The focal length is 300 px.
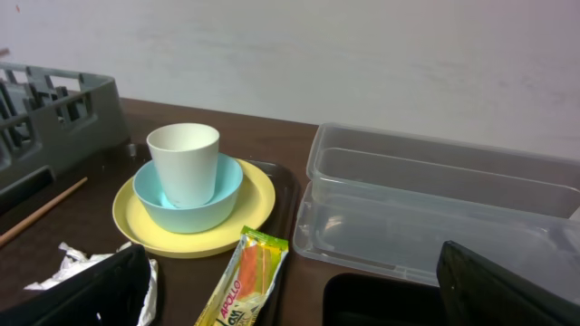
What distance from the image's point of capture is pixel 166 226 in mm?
313

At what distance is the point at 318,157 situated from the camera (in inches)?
11.60

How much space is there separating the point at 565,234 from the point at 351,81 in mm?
394

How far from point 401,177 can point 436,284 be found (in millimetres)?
136

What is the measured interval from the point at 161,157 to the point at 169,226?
0.075 m

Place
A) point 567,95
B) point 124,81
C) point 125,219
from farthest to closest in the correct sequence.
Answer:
1. point 124,81
2. point 567,95
3. point 125,219

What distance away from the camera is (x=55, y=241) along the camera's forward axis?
29.7 centimetres

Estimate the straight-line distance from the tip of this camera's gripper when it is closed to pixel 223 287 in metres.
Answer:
0.180

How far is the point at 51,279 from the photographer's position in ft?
0.841

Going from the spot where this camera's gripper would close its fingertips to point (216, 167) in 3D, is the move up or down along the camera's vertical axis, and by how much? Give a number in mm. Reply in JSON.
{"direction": "up", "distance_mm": 28}

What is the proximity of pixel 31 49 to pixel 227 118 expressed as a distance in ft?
1.544

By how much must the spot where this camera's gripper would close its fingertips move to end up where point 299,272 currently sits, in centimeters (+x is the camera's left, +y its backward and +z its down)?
(-1.2, -19.5, 7.4)

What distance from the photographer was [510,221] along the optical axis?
0.243 meters

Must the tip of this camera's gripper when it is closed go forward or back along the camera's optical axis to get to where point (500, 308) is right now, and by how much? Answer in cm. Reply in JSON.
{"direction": "back", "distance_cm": 3.2}

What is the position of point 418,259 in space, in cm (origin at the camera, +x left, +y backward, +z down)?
(-13.1, -29.3, 9.8)

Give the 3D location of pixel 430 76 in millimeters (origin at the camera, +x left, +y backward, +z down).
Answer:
(-256, -525, -153)

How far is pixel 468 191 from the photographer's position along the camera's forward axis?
14.36 inches

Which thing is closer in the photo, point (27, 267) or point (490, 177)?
point (27, 267)

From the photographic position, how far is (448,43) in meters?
0.496

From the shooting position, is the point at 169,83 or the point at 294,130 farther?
the point at 169,83

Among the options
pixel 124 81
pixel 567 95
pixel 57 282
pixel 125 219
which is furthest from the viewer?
pixel 124 81

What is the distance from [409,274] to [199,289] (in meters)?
0.201

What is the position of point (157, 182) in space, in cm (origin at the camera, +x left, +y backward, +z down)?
(15.3, -34.5, 2.4)

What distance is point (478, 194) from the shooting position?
364 millimetres

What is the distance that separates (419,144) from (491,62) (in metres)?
0.282

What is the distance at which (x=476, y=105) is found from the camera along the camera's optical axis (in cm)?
53.3

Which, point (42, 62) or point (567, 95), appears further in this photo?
point (42, 62)
